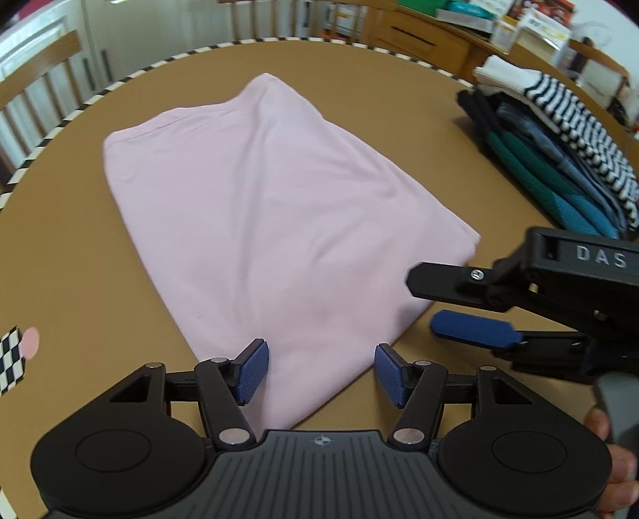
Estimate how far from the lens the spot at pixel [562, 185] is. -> 23.7 centimeters.
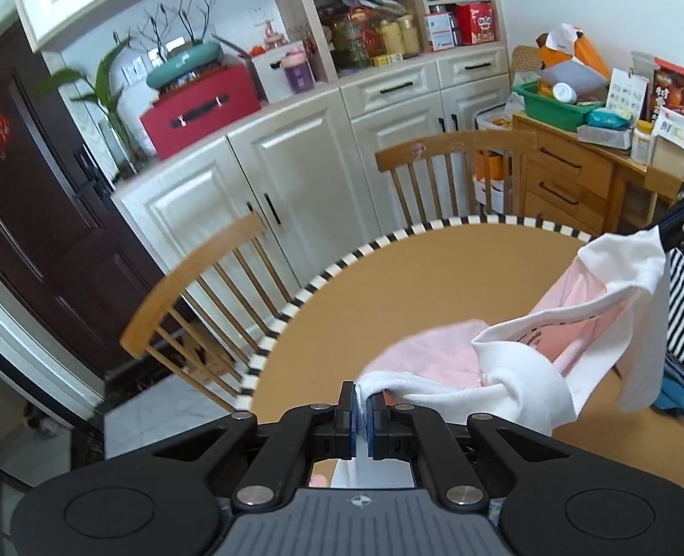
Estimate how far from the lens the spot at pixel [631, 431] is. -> 37.7 centimeters.
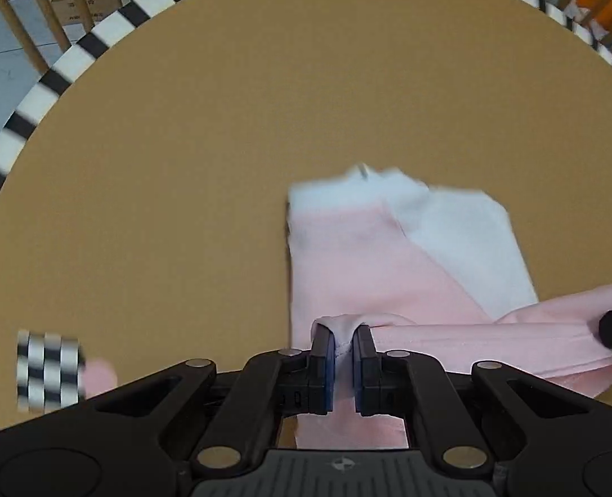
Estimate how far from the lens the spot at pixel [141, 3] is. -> 32.7 centimeters.
